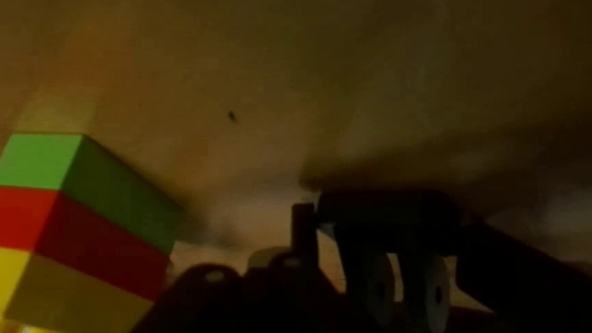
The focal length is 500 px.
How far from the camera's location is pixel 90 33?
0.343ft

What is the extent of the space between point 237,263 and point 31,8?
19.5cm

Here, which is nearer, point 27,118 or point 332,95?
point 332,95

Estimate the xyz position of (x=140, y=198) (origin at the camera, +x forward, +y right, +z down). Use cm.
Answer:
(18.1, -5.6, 1.1)

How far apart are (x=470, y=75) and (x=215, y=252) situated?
19.7cm

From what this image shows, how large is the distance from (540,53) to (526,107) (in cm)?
1.6

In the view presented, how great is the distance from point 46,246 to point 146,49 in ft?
0.245

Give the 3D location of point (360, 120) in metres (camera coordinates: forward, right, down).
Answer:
(0.113, 0.015, -0.010)

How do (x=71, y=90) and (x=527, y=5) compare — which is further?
(x=71, y=90)

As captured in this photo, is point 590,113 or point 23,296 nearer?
point 590,113

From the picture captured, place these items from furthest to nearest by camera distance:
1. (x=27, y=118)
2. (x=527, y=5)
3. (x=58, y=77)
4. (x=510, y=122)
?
1. (x=27, y=118)
2. (x=58, y=77)
3. (x=510, y=122)
4. (x=527, y=5)

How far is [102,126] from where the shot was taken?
14.8 cm

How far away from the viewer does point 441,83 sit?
3.72 inches

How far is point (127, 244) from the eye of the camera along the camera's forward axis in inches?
6.94

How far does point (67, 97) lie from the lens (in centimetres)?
13.5

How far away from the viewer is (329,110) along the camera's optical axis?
11.3cm

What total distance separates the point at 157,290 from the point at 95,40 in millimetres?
114

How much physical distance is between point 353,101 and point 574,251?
10.0cm

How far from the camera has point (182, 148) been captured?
15.0cm

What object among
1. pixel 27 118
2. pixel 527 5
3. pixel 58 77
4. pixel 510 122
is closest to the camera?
pixel 527 5

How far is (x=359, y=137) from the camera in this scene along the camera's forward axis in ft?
0.397

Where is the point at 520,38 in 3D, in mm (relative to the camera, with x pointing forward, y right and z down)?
(79, 36, -20)

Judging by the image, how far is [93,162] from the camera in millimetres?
160
